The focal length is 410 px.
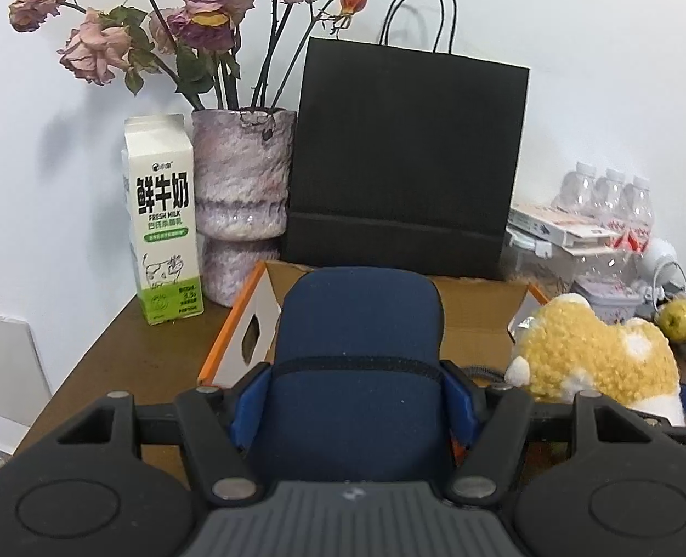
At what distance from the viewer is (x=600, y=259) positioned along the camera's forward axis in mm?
544

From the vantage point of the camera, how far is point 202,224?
44.6cm

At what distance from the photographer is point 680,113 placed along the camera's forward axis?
485mm

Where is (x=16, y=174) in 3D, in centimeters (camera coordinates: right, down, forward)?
(-57.5, -17.8, 53.2)

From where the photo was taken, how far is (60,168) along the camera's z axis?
0.53 meters

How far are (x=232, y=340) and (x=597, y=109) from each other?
0.60 m

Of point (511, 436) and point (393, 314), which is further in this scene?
point (393, 314)

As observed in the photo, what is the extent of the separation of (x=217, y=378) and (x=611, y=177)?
60.2 cm

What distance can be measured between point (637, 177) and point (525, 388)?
55.8 centimetres

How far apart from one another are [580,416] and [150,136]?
17.37 inches

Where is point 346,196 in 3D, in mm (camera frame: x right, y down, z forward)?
(4, -92, 454)

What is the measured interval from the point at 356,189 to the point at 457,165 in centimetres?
11.7

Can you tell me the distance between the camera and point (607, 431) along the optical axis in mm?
79

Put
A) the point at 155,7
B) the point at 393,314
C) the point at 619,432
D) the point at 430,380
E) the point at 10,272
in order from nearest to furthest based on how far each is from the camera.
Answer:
the point at 619,432
the point at 430,380
the point at 393,314
the point at 155,7
the point at 10,272

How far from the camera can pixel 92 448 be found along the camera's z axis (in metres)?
0.06

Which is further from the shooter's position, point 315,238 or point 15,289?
point 15,289

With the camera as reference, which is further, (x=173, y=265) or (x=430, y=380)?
(x=173, y=265)

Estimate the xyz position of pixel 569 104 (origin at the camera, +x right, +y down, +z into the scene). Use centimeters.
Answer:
(33.5, -25.7, 50.2)

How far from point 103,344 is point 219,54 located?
33.1 cm

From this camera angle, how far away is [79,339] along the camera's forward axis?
0.66 m

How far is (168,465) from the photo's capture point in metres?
0.26

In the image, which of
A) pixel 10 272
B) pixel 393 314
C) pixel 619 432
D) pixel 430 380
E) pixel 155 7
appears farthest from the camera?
pixel 10 272

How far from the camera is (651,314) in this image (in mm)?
555
